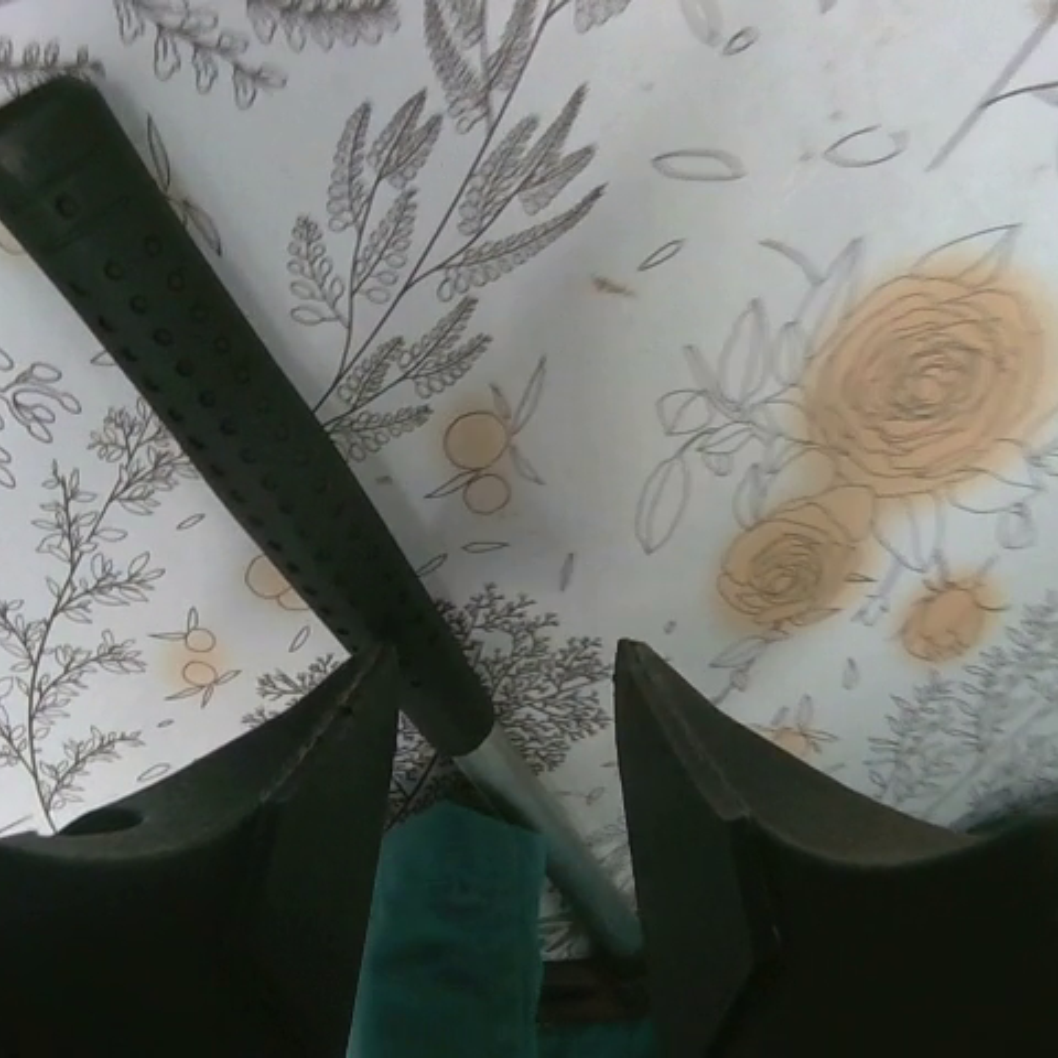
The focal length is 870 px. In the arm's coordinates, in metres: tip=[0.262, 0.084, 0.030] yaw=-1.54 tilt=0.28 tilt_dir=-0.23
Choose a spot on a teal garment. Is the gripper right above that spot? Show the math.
Teal garment: at (450, 975)
Going straight down, the gripper lands at: (497, 578)
Gap right in the picture ≈ -0.011 m
Gap up in the picture ≈ -0.047 m
Picture right, in the arm's axes = (cos(yaw), sin(yaw)) = (cos(-1.54), sin(-1.54)) = (0.031, -1.000)
Picture up, in the arm's axes = (-sin(yaw), cos(yaw)) = (1.000, 0.031)
Move = gap right × picture right + gap up × picture up = -0.011 × (0.031, -1.000) + (-0.047) × (1.000, 0.031) = (-0.047, 0.010) m
Target = tip + move = (0.262, 0.084) + (-0.047, 0.010) = (0.215, 0.094) m
Length of the move = √((-0.047)² + 0.010²) = 0.048 m
Lined up (within 0.02 m)? 0.048 ≥ 0.02, so no
